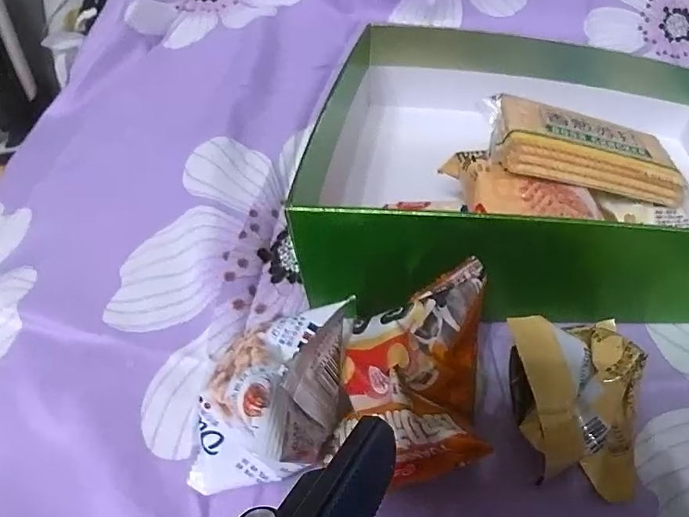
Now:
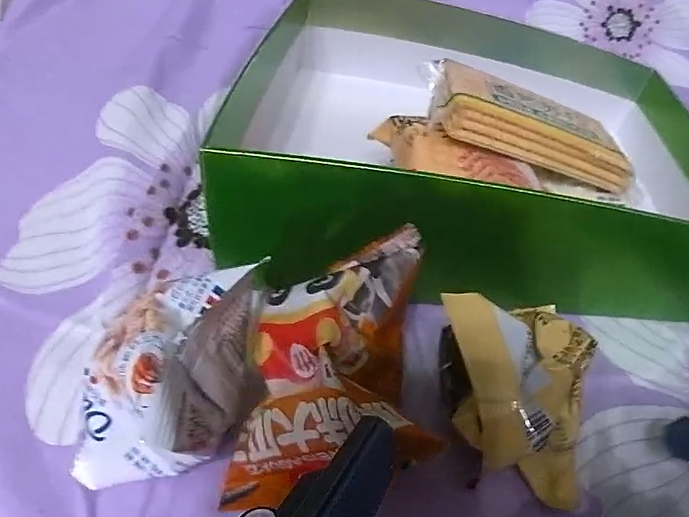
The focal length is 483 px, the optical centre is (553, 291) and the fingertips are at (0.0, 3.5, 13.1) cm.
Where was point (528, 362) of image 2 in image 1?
[585, 374]
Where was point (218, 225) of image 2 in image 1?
[307, 266]
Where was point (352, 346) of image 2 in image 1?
[421, 367]
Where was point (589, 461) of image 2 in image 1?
[649, 459]
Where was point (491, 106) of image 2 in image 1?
[545, 139]
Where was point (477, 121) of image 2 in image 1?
[533, 155]
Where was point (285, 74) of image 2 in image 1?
[355, 115]
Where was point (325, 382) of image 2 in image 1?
[392, 398]
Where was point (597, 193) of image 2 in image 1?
[654, 208]
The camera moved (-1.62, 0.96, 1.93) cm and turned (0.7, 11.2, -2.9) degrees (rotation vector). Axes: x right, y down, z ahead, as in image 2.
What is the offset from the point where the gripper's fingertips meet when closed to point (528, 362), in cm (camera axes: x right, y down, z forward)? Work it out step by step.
Same point in image 1: (585, 374)
Lens distortion: small
Corrected for the turn = (585, 374) rotated by (-0.7, -11.2, 2.9) degrees = (486, 380)
Shift in x = 486 − 528 = -42 px
Pixels from centre = 486 − 553 = -67 px
Depth = (focal length × move right − pixels from centre × move ahead) ÷ shift = (483 × (-1.62) − (-67) × 1.93) ÷ (-42) = (-782.46 − (-129.31)) ÷ (-42) = -653.15 ÷ (-42) = 15.6 cm
Right of the camera = (x − centre x) × depth ÷ focal length = (528 − 553) × 15.6 ÷ 483 = -0.8 cm
Down from the camera = (y − centre y) × depth ÷ focal length = (362 − 291) × 15.6 ÷ 483 = 2.3 cm
From the fingertips = (right, down, depth) − fingertips = (-0.8, 2.3, 15.6) − (0.0, 3.5, 13.1) = (-0.8, -1.2, 2.5) cm
Between the fingers? no
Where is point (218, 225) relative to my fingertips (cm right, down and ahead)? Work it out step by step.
Same point in image 1: (307, 266)
Lens distortion: too large to triangulate
Depth ≈ 14.3 cm
Right of the camera ≈ -12.1 cm
Down from the camera ≈ -2.4 cm
From the fingertips = (right, down, depth) − fingertips = (-12.1, -2.4, 14.3) − (0.0, 3.5, 13.1) = (-12.1, -5.9, 1.2) cm
Between the fingers? no
